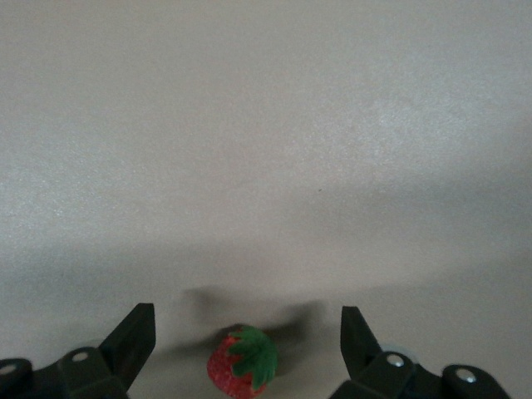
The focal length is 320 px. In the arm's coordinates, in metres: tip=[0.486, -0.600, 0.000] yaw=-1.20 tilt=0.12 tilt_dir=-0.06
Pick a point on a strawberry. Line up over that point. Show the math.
Strawberry: pixel (243, 365)
Spot straight below the gripper: (248, 324)
Error right in the picture ≈ -0.002 m
Error up in the picture ≈ -0.011 m
Picture right, in the arm's axes = (cos(yaw), sin(yaw)) = (cos(-1.20), sin(-1.20)) = (0.362, -0.932)
Picture up, in the arm's axes = (-sin(yaw), cos(yaw)) = (0.932, 0.362)
Move = error right * picture right + error up * picture up = -0.002 * (0.362, -0.932) + (-0.011) * (0.932, 0.362) = (-0.011, -0.002) m
New position = tip + move = (0.486, -0.600) + (-0.011, -0.002) = (0.475, -0.602) m
Distance to move = sqrt((-0.011)^2 + (-0.002)^2) = 0.011 m
Lined up before the move (within 0.02 m)? 0.011 < 0.02, so yes
